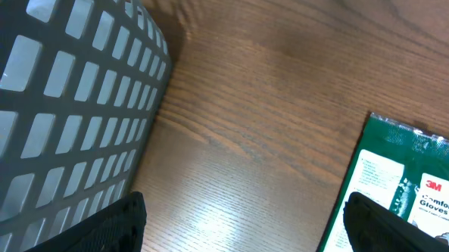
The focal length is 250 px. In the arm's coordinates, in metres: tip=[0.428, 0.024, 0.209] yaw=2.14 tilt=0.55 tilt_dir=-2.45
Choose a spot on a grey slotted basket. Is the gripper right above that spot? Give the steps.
Grey slotted basket: at (86, 64)
Spot straight below the gripper: (255, 160)
Gap right in the image ≈ -0.104 m
Gap up in the image ≈ 0.071 m
Image right, in the arm's axes = (cos(yaw), sin(yaw)) = (cos(2.14), sin(2.14)) = (-0.539, 0.842)
Image up, in the arm's axes = (-sin(yaw), cos(yaw)) = (-0.842, -0.539)
Move = gap right × image right + gap up × image up = -0.104 × (-0.539, 0.842) + 0.071 × (-0.842, -0.539) = (-0.004, -0.126) m
Goal = tip + move = (0.428, 0.024) + (-0.004, -0.126) = (0.424, -0.102) m
Length of the move = √((-0.004)² + (-0.126)²) = 0.126 m
Lined up (within 0.02 m)? 0.126 ≥ 0.02, so no
